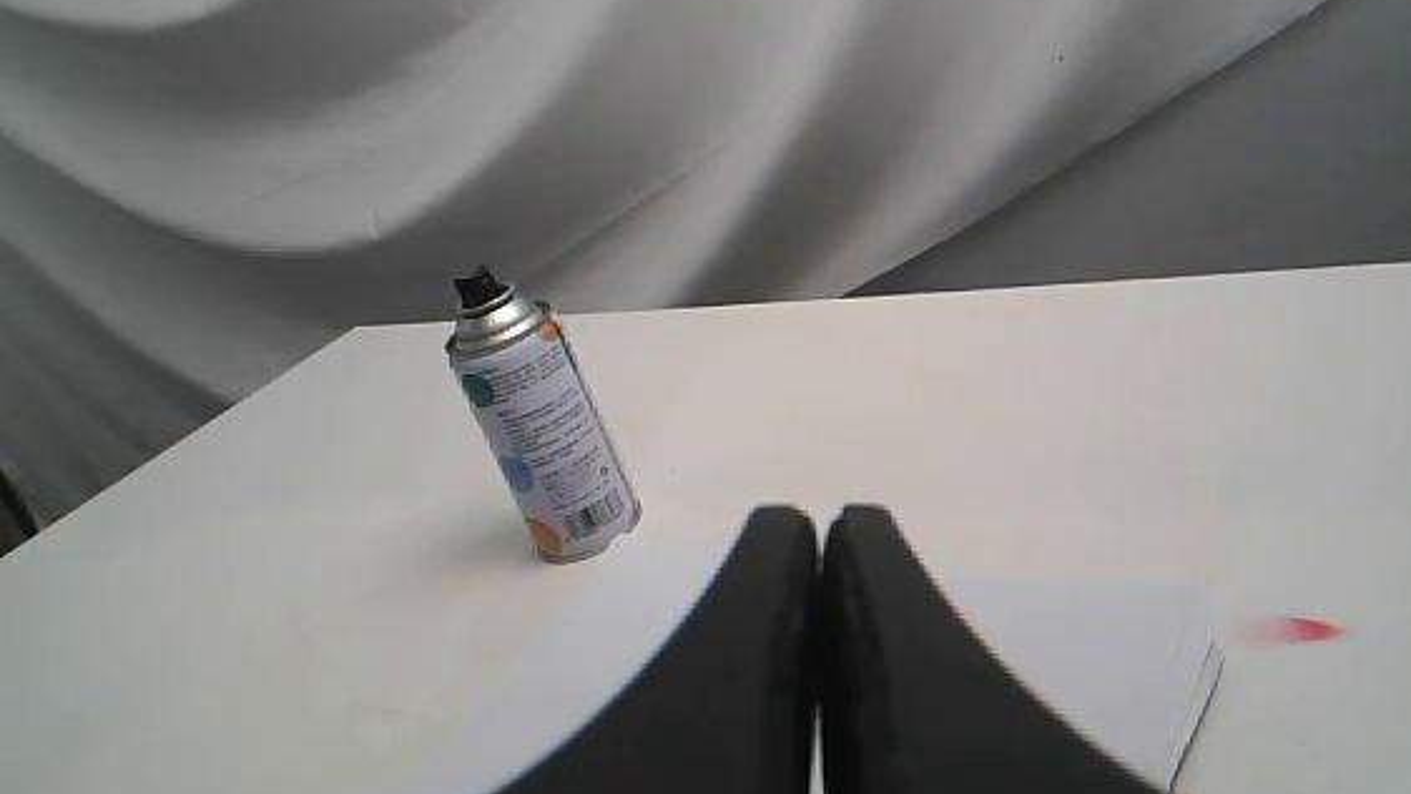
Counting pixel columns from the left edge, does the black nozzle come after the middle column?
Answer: no
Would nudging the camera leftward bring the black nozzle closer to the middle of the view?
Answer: yes
